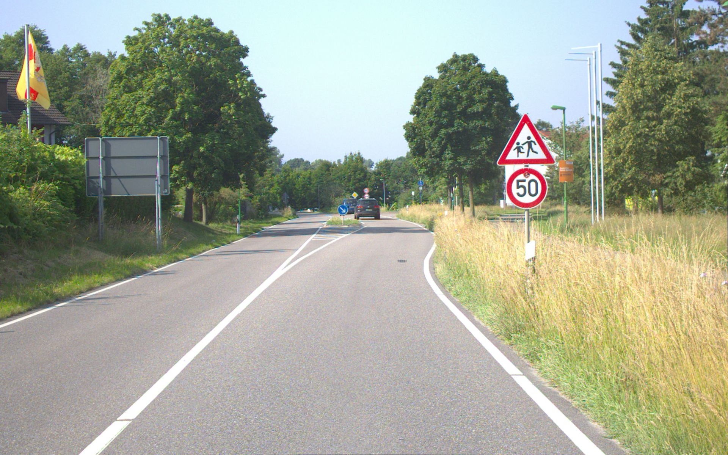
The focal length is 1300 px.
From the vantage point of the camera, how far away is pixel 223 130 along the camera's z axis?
6140cm

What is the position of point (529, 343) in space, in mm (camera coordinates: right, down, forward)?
(1741, 1242, 13504)

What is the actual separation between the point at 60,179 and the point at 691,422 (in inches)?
1240

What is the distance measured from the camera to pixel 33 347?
14064 millimetres

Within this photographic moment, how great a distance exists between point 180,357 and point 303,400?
286 centimetres

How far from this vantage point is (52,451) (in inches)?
313

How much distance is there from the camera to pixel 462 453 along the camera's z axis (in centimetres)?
799

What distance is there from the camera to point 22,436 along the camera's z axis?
8.53m

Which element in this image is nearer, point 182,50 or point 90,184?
point 90,184

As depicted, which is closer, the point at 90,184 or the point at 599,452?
the point at 599,452

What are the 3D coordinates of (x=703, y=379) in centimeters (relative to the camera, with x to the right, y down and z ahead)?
(182, 83, 693)

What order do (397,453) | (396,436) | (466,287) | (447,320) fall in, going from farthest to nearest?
1. (466,287)
2. (447,320)
3. (396,436)
4. (397,453)

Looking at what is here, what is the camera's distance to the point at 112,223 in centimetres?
3910

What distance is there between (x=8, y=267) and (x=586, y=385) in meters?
17.4

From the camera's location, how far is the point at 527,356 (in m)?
12.9

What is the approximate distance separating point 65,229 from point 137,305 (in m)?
15.6

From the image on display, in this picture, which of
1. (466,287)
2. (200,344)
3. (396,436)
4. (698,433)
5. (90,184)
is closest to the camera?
(698,433)

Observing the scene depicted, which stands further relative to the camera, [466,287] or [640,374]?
[466,287]

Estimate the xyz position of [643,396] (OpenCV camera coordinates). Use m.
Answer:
(1.88, 1.15, 8.69)

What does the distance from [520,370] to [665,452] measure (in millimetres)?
4353

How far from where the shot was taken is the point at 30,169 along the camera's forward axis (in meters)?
34.5

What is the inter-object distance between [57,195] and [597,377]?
87.3 ft

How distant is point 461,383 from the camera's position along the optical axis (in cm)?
1082
